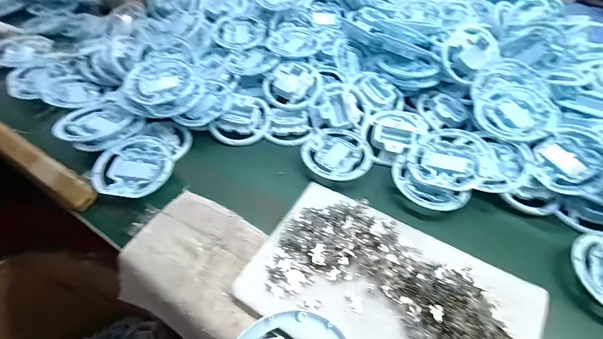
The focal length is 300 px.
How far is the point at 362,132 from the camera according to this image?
1.607ft

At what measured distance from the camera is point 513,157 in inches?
17.03

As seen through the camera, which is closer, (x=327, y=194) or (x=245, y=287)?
(x=245, y=287)

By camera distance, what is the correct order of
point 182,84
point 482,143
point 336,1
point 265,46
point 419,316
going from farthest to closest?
point 336,1
point 265,46
point 182,84
point 482,143
point 419,316

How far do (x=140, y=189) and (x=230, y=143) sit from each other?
0.154 meters

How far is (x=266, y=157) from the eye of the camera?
0.578 metres

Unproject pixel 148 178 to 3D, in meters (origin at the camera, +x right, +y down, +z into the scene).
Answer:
(-0.219, 0.013, 0.423)

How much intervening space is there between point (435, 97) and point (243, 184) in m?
0.397

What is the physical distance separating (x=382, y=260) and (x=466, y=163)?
0.195 metres

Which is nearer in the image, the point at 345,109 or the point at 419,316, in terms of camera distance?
the point at 419,316

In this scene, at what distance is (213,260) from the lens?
35.1 centimetres

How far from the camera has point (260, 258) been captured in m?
0.345

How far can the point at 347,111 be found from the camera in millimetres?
491

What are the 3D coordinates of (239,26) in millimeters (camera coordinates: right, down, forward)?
(-133, -304, 628)

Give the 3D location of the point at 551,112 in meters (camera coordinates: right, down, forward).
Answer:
(0.377, -0.086, 0.446)

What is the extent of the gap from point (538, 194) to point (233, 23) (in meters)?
0.632

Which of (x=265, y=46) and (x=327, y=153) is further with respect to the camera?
(x=265, y=46)

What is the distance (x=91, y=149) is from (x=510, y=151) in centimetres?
62.5

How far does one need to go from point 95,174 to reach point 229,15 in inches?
16.79

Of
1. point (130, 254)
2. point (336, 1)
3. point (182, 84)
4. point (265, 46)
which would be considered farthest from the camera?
point (336, 1)

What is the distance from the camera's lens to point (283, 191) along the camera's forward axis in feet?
1.950

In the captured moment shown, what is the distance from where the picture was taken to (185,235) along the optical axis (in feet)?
1.221

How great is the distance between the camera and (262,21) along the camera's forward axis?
645 millimetres
